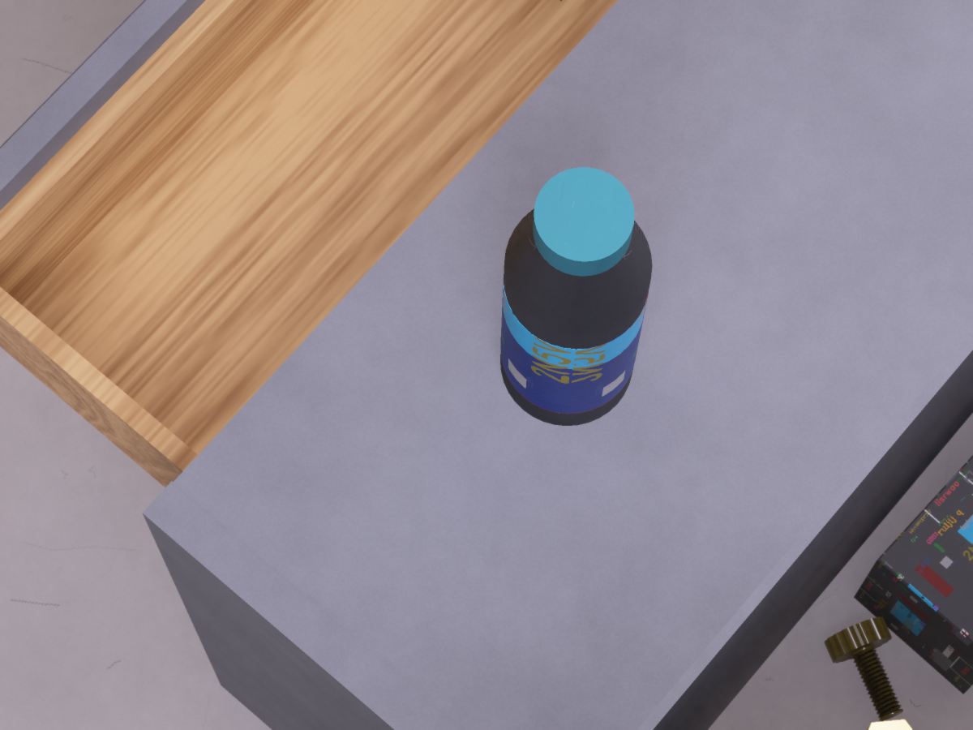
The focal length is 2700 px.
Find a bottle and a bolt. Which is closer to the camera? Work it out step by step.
Bottle: pixel (574, 298), depth ~ 82.4 cm
Bolt: pixel (867, 661), depth ~ 120.7 cm
Depths: 82.4 < 120.7
Closer: bottle
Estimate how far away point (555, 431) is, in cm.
93.4
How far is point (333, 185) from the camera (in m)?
1.063
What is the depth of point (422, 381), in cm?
93.9
